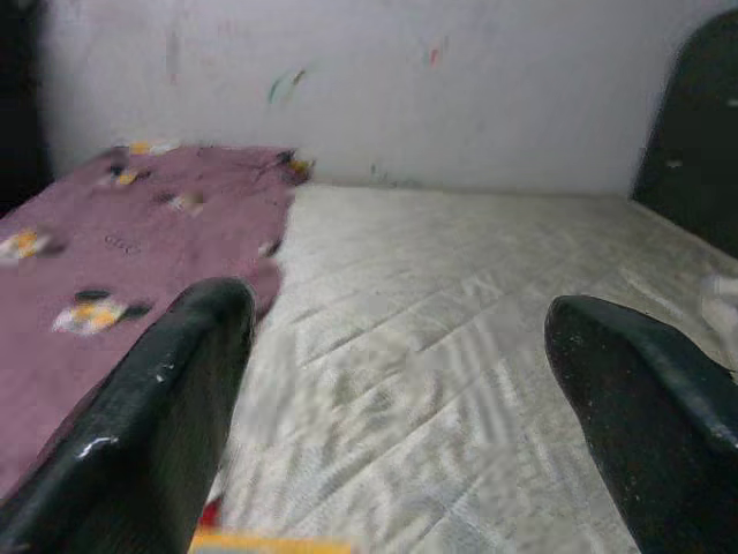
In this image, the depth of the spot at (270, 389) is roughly 62.3 cm.
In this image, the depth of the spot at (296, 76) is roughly 130.2 cm.
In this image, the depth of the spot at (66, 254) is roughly 87.6 cm.
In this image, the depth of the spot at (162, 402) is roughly 6.1 cm.
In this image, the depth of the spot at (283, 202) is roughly 121.4 cm.
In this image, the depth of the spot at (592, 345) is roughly 8.4 cm.
